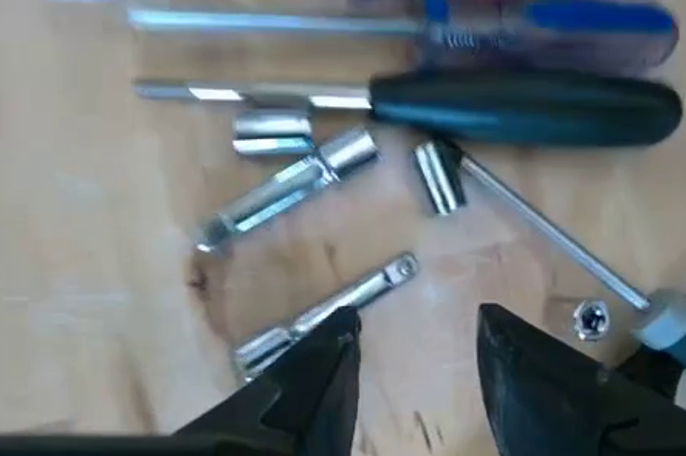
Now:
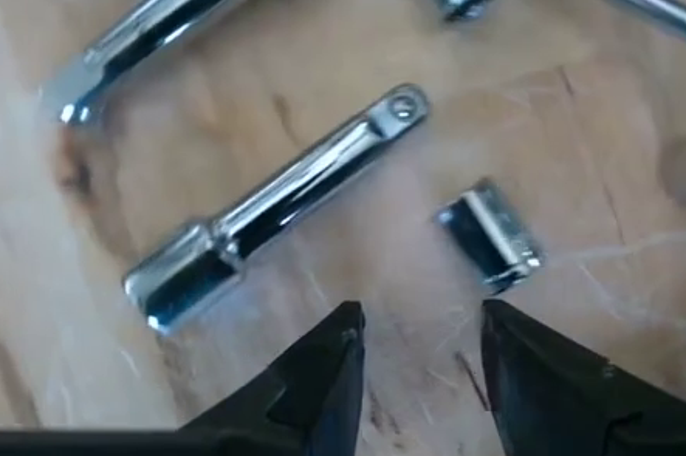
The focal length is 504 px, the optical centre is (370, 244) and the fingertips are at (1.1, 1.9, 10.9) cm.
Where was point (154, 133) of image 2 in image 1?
[249, 259]
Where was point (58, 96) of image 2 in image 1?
[196, 230]
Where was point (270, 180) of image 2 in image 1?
[321, 302]
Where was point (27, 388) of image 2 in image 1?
[152, 410]
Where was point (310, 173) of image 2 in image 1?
[346, 301]
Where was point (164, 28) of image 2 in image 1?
[271, 202]
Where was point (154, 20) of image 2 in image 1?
[265, 197]
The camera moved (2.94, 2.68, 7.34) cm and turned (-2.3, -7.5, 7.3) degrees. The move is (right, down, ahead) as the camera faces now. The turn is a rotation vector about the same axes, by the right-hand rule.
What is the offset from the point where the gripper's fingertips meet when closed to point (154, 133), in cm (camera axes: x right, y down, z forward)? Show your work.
Match in image 1: (249, 259)
Lens distortion: small
Corrected for the turn = (249, 259) rotated by (2.3, 7.5, -7.3) degrees = (318, 249)
Shift in x = 318 − 154 = 164 px
Pixels from centre = 318 − 370 = -52 px
Depth = (focal length × move right − pixels from centre × move ahead) / shift = (504 × 2.94 − (-52) × 7.34) / 164 = (1481.76 − (-381.68)) / 164 = 1863.44 / 164 = 11.4 cm
Right of the camera = (x − centre x) × depth / focal length = (154 − 370) × 11.4 / 504 = -4.9 cm
Down from the camera = (y − centre y) × depth / focal length = (133 − 244) × 11.4 / 504 = -2.5 cm
From the fingertips = (right, down, depth) − fingertips = (-4.9, -2.5, 11.4) − (1.1, 1.9, 10.9) = (-6.0, -4.4, 0.5) cm
Is that point where the fingertips would close? no
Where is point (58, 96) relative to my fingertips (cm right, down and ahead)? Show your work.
Match in image 1: (196, 230)
Lens distortion: small
Corrected for the turn = (196, 230) rotated by (2.3, 7.5, -7.3) degrees = (265, 228)
Shift in x = 265 − 58 = 207 px
Pixels from centre = 265 − 370 = -105 px
Depth = (focal length × move right − pixels from centre × move ahead) / shift = (504 × 2.94 − (-105) × 7.34) / 207 = (1481.76 − (-770.7)) / 207 = 2252.46 / 207 = 10.9 cm
Right of the camera = (x − centre x) × depth / focal length = (58 − 370) × 10.9 / 504 = -6.7 cm
Down from the camera = (y − centre y) × depth / focal length = (96 − 244) × 10.9 / 504 = -3.2 cm
From the fingertips = (right, down, depth) − fingertips = (-6.7, -3.2, 10.9) − (1.1, 1.9, 10.9) = (-7.8, -5.1, 0.0) cm
Is that point where the fingertips would close? no
